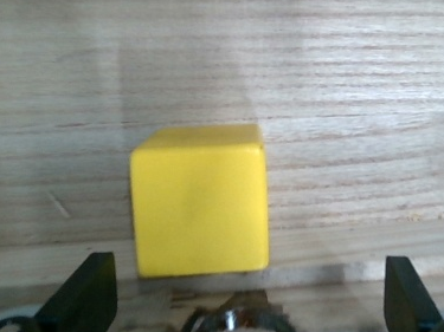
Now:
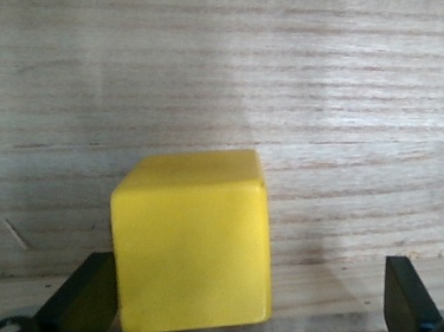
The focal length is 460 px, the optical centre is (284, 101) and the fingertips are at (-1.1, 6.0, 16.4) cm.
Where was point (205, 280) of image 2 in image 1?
[211, 231]
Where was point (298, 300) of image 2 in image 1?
[310, 254]
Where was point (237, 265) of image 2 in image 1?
[238, 218]
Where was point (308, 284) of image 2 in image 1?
[319, 242]
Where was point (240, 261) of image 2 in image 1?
[241, 215]
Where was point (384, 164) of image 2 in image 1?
[385, 134]
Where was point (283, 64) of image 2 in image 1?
[290, 46]
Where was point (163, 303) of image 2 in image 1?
[175, 250]
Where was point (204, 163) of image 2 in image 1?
[212, 132]
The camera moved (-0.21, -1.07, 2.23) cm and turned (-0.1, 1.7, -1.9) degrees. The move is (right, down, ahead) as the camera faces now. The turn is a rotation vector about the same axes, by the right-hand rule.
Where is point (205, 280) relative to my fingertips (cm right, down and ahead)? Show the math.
In image 1: (211, 231)
Lens distortion: small
Corrected for the turn = (211, 231) rotated by (0.1, -1.7, 1.9) degrees = (193, 228)
Disparity in y = 228 - 280 = -52 px
Pixels from centre = 228 - 101 = 127 px
Depth = (focal length * move down - pixels from centre * move ahead) / disparity = (460 * (-1.07) - 127 * 2.23) / (-52) = (-492.2 - 283.21) / (-52) = -775.41 / (-52) = 14.9 cm
Right of the camera = (x - centre x) * depth / focal length = (205 - 284) * 14.9 / 460 = -2.6 cm
Down from the camera = (y - centre y) * depth / focal length = (280 - 101) * 14.9 / 460 = 5.8 cm
Offset = (right, down, depth) - fingertips = (-2.6, 5.8, 14.9) - (-1.1, 6.0, 16.4) = (-1.5, -0.2, -1.5) cm
Would the fingertips close on that exact spot? yes
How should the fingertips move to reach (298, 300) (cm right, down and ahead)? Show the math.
In image 1: (310, 254)
Lens distortion: small
Corrected for the turn = (310, 254) rotated by (0.1, -1.7, 1.9) degrees = (291, 253)
Disparity in y = 253 - 300 = -47 px
Pixels from centre = 253 - 101 = 152 px
Depth = (focal length * move down - pixels from centre * move ahead) / disparity = (460 * (-1.07) - 152 * 2.23) / (-47) = (-492.2 - 338.96) / (-47) = -831.16 / (-47) = 17.7 cm
Right of the camera = (x - centre x) * depth / focal length = (298 - 284) * 17.7 / 460 = 0.5 cm
Down from the camera = (y - centre y) * depth / focal length = (300 - 101) * 17.7 / 460 = 7.7 cm
Offset = (right, down, depth) - fingertips = (0.5, 7.7, 17.7) - (-1.1, 6.0, 16.4) = (1.6, 1.7, 1.3) cm
Would the fingertips close on that exact spot? no
